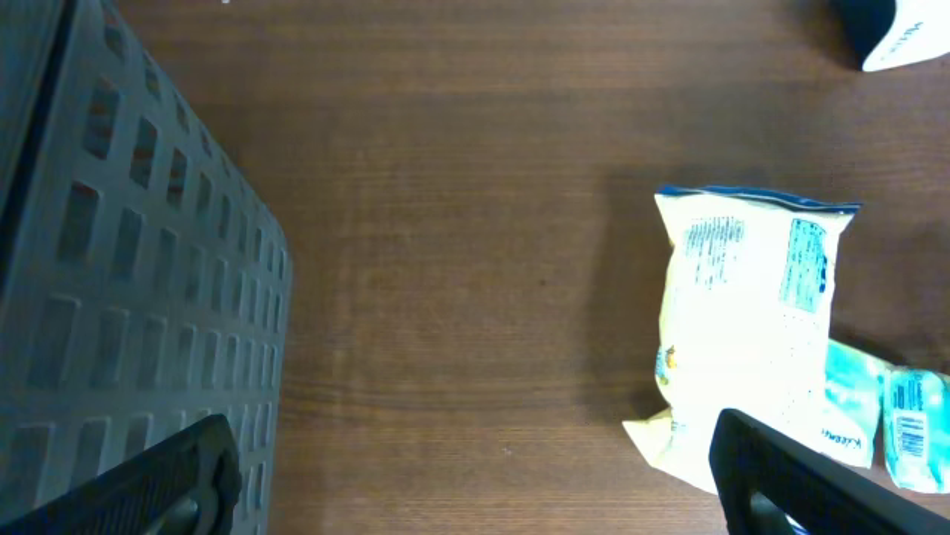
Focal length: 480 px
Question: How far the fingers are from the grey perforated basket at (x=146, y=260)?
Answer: My estimate: 6.2 inches.

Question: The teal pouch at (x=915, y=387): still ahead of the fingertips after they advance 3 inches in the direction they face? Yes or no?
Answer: yes

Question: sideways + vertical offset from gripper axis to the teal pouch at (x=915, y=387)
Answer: Go 11.2 inches to the right and 5.2 inches down.

